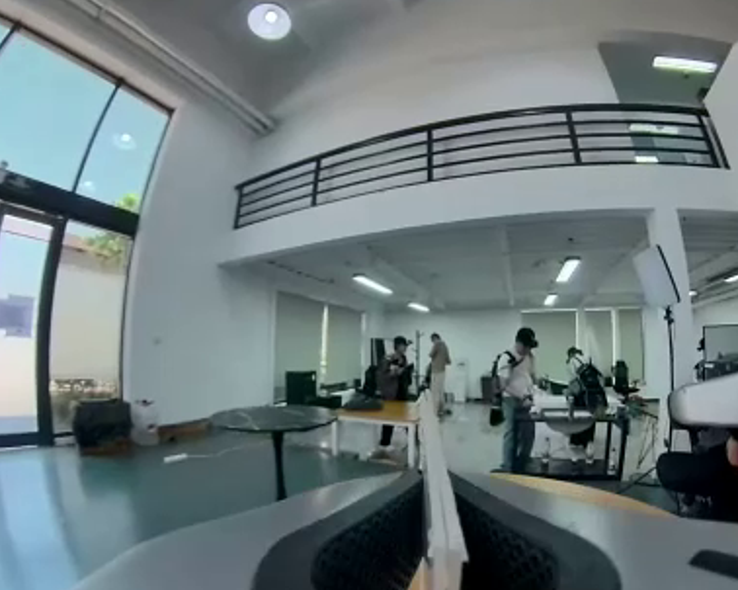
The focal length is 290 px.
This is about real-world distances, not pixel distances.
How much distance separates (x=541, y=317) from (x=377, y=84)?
4.86 m

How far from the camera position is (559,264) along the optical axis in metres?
3.63

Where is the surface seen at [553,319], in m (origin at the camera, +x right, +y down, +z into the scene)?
(3.527, 0.405, 4.989)

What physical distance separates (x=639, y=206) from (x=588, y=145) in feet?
2.74

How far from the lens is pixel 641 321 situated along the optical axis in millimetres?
4105

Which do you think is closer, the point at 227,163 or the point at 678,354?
the point at 678,354

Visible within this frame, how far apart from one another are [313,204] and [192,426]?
3.17 m

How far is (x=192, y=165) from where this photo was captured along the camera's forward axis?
3.81m

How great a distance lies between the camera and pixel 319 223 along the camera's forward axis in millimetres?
3284

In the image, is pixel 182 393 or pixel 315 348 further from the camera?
pixel 315 348

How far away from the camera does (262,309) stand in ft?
15.65

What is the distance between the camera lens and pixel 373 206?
9.754ft

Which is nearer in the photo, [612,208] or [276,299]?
[612,208]

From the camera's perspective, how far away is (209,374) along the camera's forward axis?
383.6 centimetres

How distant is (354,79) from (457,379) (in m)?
5.42

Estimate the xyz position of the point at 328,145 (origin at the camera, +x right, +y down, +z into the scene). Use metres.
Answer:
(-0.556, -1.945, 3.776)

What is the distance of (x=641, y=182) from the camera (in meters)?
1.81

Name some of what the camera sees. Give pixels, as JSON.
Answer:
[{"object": "card", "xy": [438, 547]}]
